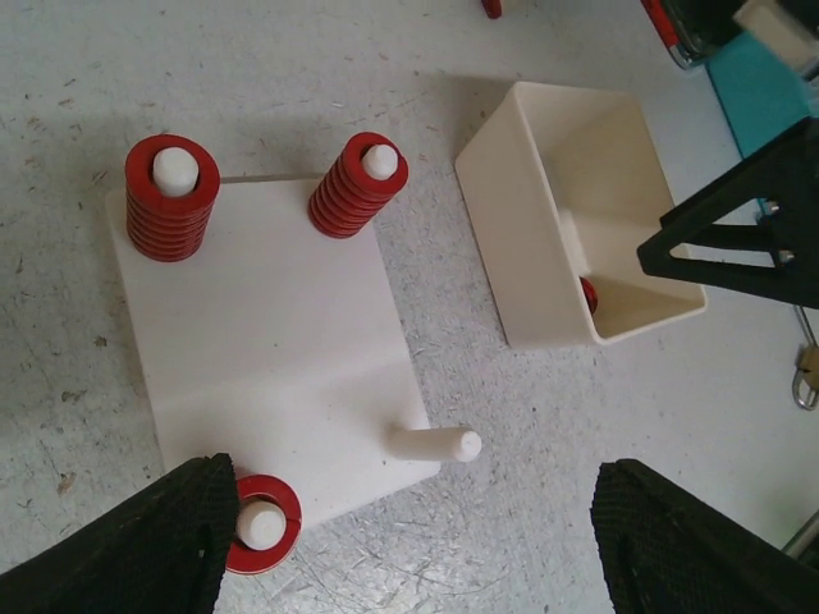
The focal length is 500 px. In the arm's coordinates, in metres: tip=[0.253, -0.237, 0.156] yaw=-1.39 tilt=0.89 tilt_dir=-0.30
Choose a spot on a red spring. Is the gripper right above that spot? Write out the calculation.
Red spring: pixel (348, 197)
Where the gripper would land: (296, 483)
Gap right in the image ≈ 0.018 m
Gap up in the image ≈ 0.121 m
Image right, in the arm's axes = (cos(yaw), sin(yaw)) = (cos(-1.39), sin(-1.39)) = (0.180, -0.984)
Image up, in the arm's axes = (-sin(yaw), cos(yaw)) = (0.984, 0.180)
Move = gap right · image right + gap up · image up = 0.018 · (0.180, -0.984) + 0.121 · (0.984, 0.180) = (0.122, 0.004) m
Target = tip + move = (0.253, -0.237) + (0.122, 0.004) = (0.375, -0.233) m
Distance to move = √(0.122² + 0.004²) = 0.122 m
Lined up (within 0.02 m)? 0.122 ≥ 0.02, so no
